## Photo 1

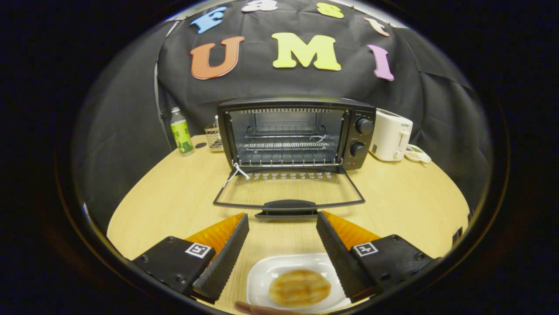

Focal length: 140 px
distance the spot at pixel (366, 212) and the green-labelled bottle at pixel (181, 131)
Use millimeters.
597 millimetres
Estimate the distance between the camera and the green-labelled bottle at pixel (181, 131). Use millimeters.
391 millimetres
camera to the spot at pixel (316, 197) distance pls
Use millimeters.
272 millimetres
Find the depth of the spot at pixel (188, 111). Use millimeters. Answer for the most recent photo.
599 millimetres
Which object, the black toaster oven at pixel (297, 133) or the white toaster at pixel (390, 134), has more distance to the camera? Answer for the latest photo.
the black toaster oven
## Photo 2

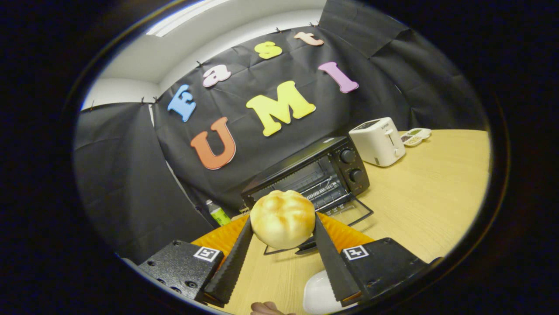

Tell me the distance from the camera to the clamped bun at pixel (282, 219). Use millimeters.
110 millimetres
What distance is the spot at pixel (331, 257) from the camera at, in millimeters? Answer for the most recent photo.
64 millimetres
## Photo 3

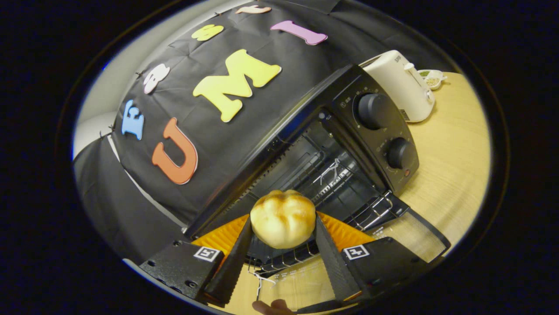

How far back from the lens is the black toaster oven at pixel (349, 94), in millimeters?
91 millimetres
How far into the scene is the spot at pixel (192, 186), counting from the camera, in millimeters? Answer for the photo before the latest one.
805 millimetres
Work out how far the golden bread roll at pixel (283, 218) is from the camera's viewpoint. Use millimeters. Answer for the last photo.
109 millimetres
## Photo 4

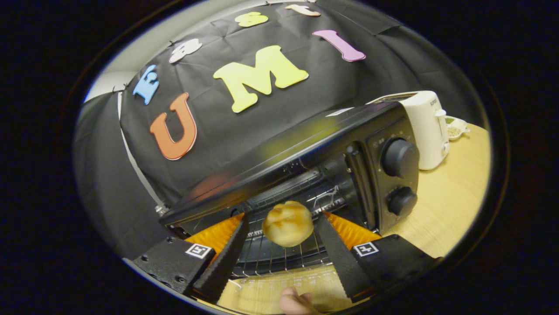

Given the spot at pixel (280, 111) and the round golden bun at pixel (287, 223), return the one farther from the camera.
the spot at pixel (280, 111)
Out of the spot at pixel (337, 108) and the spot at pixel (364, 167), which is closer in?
the spot at pixel (364, 167)
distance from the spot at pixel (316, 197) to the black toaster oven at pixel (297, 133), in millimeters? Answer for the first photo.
274 millimetres
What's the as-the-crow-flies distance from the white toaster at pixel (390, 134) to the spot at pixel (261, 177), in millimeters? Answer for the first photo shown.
385 millimetres
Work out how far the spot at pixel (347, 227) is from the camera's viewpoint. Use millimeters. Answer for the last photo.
101 millimetres
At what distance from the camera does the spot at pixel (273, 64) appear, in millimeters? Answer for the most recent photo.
462 millimetres
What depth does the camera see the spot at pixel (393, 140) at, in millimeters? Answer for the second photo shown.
361 millimetres
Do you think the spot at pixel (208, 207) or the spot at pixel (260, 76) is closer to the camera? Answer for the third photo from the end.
the spot at pixel (208, 207)
